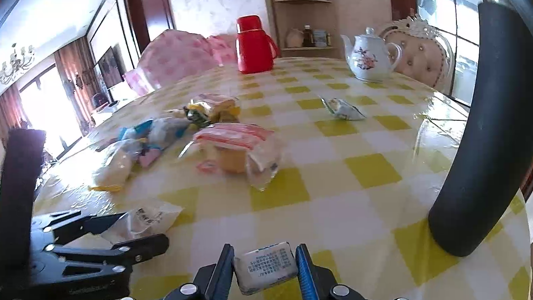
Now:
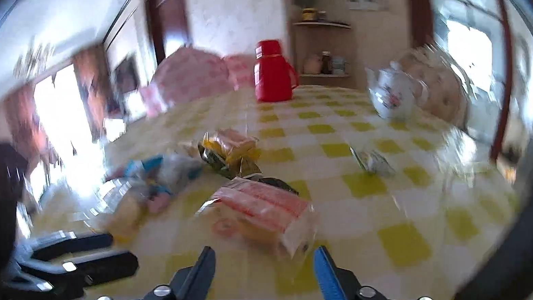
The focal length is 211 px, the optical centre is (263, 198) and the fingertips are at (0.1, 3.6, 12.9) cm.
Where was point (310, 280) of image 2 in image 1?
[281, 196]
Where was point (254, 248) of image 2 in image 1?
[232, 177]
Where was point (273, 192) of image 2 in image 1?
[245, 126]
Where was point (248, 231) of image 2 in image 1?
[225, 160]
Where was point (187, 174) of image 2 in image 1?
[174, 132]
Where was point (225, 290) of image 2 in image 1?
[206, 212]
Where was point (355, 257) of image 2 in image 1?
[324, 179]
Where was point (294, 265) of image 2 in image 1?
[263, 180]
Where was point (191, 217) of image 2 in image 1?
[177, 163]
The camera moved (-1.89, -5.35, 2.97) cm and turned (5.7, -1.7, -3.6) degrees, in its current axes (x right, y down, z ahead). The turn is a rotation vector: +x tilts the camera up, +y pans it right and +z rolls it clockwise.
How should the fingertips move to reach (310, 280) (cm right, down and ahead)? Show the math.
In image 1: (281, 196)
Lens distortion: too large to triangulate
Depth ≈ 18.0 cm
Right of the camera ≈ 4.2 cm
Down from the camera ≈ 7.5 cm
Offset = (right, down, depth) - fingertips = (4.2, 7.5, 18.0) - (0.1, 3.6, 12.9) = (4.1, 3.9, 5.1) cm
Is that point where the fingertips would close? no
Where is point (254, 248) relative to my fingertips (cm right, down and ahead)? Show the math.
In image 1: (232, 177)
Lens distortion: small
Without the rotation = (232, 177) rotated by (-5.7, 1.7, 3.6) degrees = (239, 196)
Parallax in y = 196 - 248 = -52 px
Pixels from centre = 196 - 198 = -2 px
Depth = (focal length × move down - pixels from centre × move ahead) / parallax = (211 × (-5.35) - (-2) × 2.97) / (-52) = (-1128.85 - (-5.94)) / (-52) = -1122.91 / (-52) = 21.6 cm
Right of the camera = (x - centre x) × depth / focal length = (254 - 263) × 21.6 / 211 = -0.9 cm
Down from the camera = (y - centre y) × depth / focal length = (248 - 198) × 21.6 / 211 = 5.1 cm
Offset = (right, down, depth) - fingertips = (-0.9, 5.1, 21.6) - (0.1, 3.6, 12.9) = (-1.0, 1.5, 8.7) cm
Is that point where the fingertips would close? no
